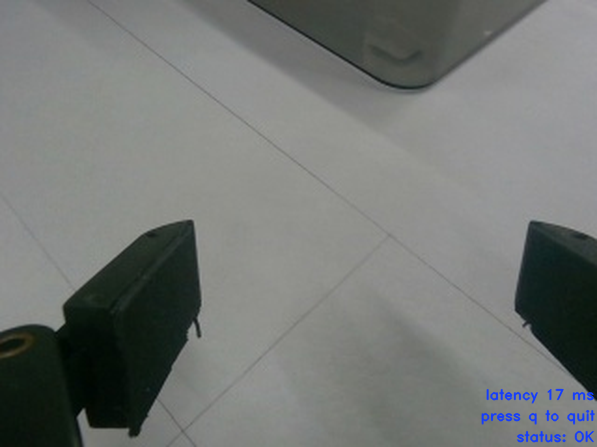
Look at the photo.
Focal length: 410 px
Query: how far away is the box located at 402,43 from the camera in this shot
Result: Around 7.1 in.
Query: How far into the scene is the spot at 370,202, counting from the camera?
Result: Around 6.3 in.
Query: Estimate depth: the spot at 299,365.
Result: Around 5.0 in.
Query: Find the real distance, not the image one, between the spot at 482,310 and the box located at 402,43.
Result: Around 4.7 in.
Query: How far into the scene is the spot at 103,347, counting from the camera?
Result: Around 2.5 in.
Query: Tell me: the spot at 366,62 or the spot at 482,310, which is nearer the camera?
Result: The spot at 482,310.
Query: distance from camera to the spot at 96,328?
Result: Around 2.5 in.
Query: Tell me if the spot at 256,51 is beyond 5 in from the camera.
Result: Yes.
